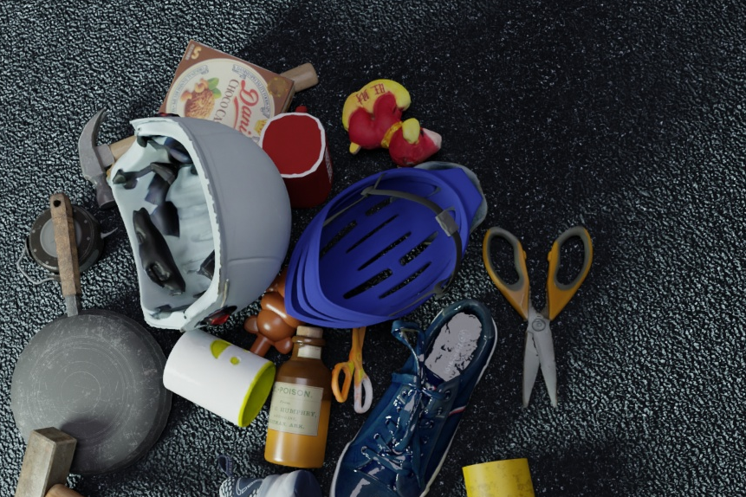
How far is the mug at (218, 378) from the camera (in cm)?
92.3
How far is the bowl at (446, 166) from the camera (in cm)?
95.0
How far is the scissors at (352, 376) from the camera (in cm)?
92.9
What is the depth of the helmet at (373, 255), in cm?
81.9
